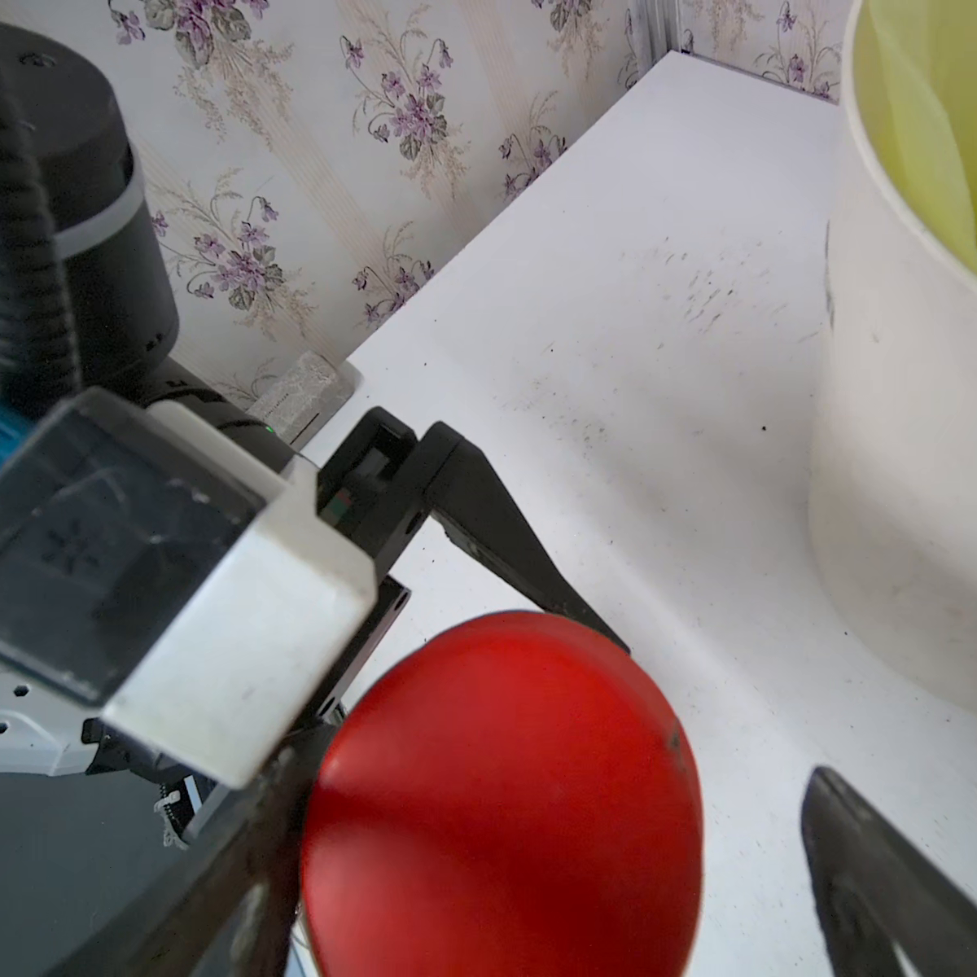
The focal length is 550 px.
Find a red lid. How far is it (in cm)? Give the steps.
Location: (502, 825)
Endpoints: (313, 794), (698, 794)
Apparent span = 698 - 313 = 385 px
True span: about 6.3 cm
Depth = focal length * true span / apparent span = 550 * 6.3 / 385 = 9.0 cm
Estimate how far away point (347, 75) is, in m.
0.52
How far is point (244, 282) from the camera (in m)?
0.56
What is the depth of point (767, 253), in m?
0.51
